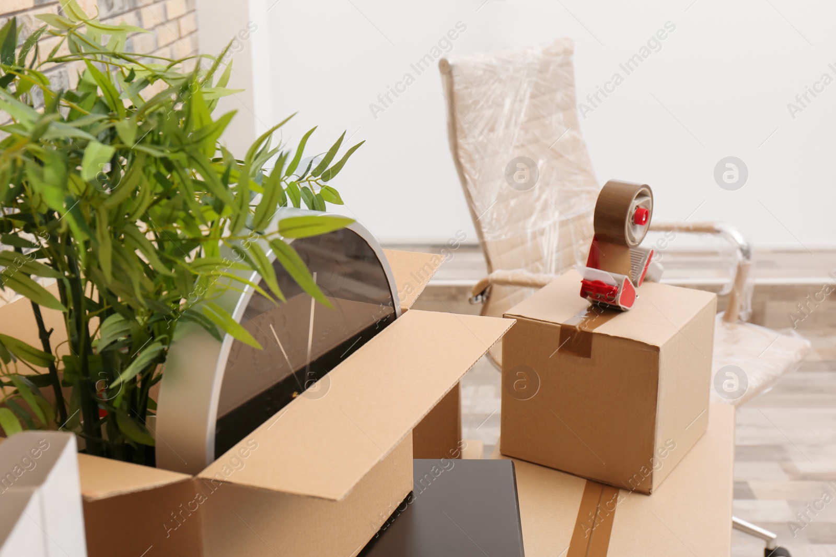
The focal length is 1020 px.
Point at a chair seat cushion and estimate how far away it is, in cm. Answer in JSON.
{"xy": [752, 359], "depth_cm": 212.6}
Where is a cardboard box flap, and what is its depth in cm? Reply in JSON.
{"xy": [361, 407], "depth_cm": 112.5}
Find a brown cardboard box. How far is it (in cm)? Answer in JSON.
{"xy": [607, 382], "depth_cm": 160.9}
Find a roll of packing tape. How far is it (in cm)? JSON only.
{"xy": [623, 213], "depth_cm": 159.6}
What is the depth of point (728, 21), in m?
2.86
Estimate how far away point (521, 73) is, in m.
2.49
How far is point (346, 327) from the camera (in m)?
1.23
